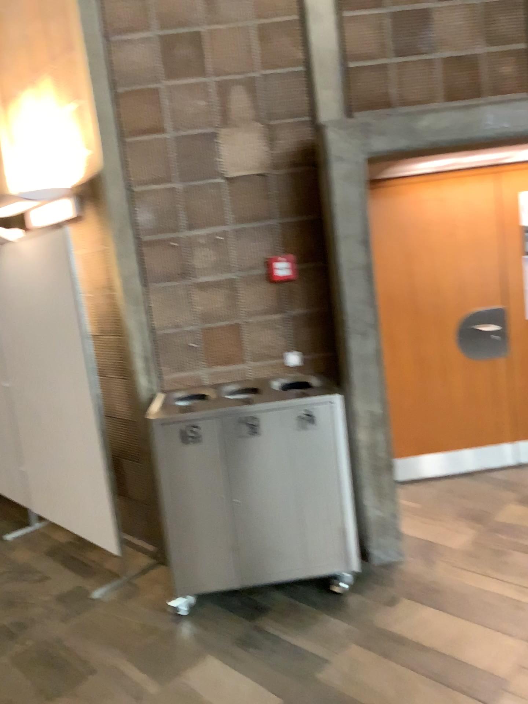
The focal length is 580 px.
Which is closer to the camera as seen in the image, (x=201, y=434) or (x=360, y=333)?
(x=201, y=434)

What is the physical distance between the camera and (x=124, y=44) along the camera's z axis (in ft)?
9.75

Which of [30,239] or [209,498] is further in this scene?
[30,239]

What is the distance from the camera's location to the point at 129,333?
3139 millimetres

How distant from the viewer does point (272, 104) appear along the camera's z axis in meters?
3.08

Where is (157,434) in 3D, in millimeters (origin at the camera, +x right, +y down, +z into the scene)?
(-485, 413, 2656)

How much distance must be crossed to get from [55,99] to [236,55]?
3.35 ft

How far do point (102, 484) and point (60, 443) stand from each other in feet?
1.30

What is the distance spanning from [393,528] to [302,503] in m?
0.65

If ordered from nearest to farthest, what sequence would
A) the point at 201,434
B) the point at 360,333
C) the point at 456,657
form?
the point at 456,657
the point at 201,434
the point at 360,333

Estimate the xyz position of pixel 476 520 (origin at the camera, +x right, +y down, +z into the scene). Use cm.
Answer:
(122, 101, 333)

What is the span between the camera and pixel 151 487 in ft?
10.4

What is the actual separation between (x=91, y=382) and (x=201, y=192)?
118 cm

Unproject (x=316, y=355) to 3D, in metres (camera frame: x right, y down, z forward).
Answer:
(0.30, 0.06, 3.26)

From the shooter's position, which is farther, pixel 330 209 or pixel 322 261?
pixel 322 261

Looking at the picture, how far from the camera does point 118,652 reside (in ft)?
8.38

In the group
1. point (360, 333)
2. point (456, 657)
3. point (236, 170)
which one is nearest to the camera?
point (456, 657)

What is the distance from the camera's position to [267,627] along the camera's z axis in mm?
2594

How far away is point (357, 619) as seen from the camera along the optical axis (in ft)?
8.46

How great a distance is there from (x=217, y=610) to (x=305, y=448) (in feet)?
2.88

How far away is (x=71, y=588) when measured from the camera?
312 centimetres

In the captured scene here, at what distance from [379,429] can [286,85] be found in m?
1.88

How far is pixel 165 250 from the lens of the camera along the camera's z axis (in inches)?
124
